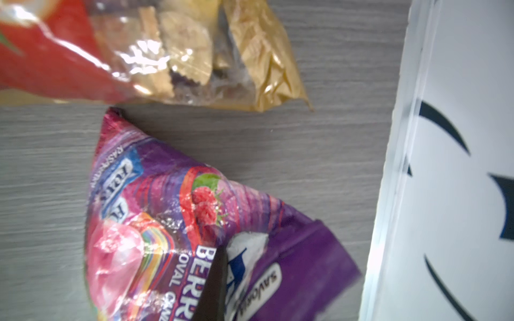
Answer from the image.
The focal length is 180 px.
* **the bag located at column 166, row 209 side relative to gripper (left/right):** left
